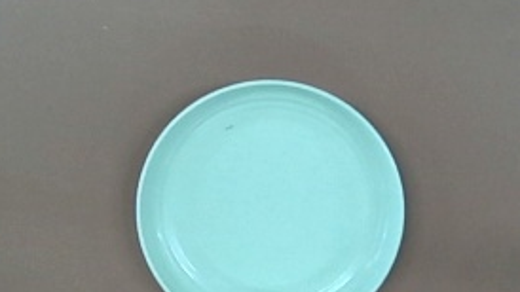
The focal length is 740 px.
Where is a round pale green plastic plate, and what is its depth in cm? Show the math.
Position in the image: (270, 194)
Edge pixels: (137, 210), (403, 210)
Apparent size = 403 - 137 = 266 px
Physical size ≈ 19.7 cm
Distance from the camera = focal length * physical size / apparent size = 740 * 19.7 / 266 = 54.8 cm
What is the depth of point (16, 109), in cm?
55.7
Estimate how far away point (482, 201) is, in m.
0.560
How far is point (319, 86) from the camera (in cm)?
54.5
